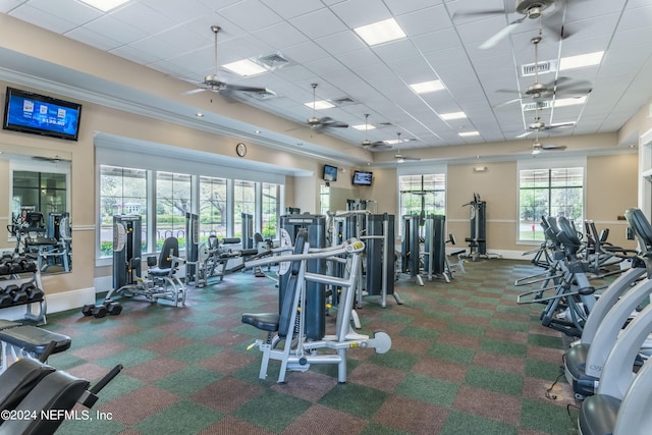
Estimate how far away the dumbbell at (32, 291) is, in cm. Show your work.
Edges: (20, 286), (42, 299)
Actual span: about 31.6 cm
Apparent span = sqrt((42 - 20)^2 + (299 - 286)^2) = 26 px
Focal length: about 360 px
Depth = focal length * actual span / apparent span = 360 * 31.6 / 26 = 437.5 cm
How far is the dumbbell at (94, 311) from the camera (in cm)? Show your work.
Edges: (81, 310), (107, 311)
Actual span: about 34.6 cm
Apparent span = sqrt((107 - 81)^2 + (311 - 310)^2) = 26 px
Depth = focal length * actual span / apparent span = 360 * 34.6 / 26 = 479.1 cm
